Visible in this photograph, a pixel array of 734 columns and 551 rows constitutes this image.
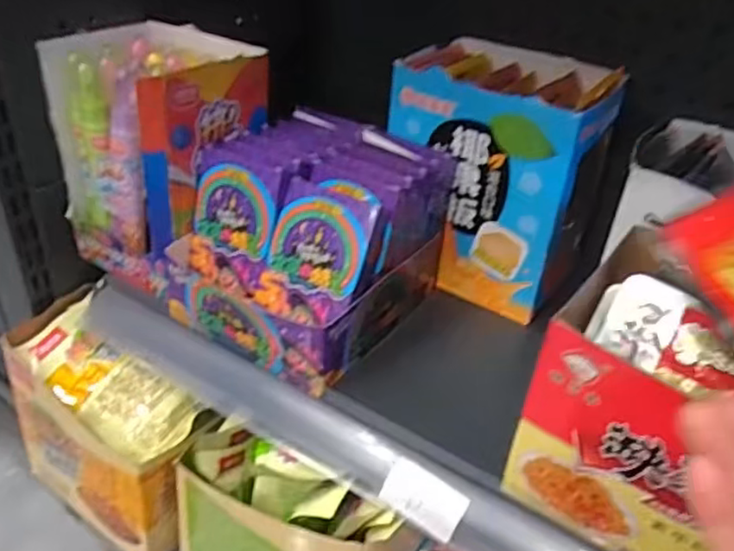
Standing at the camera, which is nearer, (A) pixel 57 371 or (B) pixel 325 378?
(B) pixel 325 378

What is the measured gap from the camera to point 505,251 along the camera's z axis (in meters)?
0.514

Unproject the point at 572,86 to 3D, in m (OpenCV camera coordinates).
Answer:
(0.163, -0.150, 0.524)

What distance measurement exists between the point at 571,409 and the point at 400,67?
0.961ft

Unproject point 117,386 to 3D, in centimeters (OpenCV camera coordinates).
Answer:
(-20.2, 9.0, 53.4)

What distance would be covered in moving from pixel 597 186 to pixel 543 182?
0.112 m

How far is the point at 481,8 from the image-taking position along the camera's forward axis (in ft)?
1.992

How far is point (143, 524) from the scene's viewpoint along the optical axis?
1.715 ft

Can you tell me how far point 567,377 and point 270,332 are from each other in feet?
0.662

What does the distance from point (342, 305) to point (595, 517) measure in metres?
0.197

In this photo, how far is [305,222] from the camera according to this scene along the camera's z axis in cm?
45.2

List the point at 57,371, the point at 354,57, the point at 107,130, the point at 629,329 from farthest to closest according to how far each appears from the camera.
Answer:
1. the point at 354,57
2. the point at 57,371
3. the point at 107,130
4. the point at 629,329

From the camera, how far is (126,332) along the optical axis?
53.6 cm

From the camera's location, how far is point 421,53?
0.567m

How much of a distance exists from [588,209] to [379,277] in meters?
0.214

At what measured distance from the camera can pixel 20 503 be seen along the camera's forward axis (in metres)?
0.772

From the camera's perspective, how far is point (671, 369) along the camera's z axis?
0.367m

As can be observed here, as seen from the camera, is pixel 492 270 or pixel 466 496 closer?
pixel 466 496

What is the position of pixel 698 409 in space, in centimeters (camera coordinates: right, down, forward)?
(10.8, 4.4, 21.6)

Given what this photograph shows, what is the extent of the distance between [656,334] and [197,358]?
1.057 ft

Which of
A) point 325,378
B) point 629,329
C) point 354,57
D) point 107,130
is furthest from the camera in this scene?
point 354,57

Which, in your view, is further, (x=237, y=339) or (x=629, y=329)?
(x=237, y=339)

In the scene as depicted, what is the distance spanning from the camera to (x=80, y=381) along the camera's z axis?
54.1 centimetres
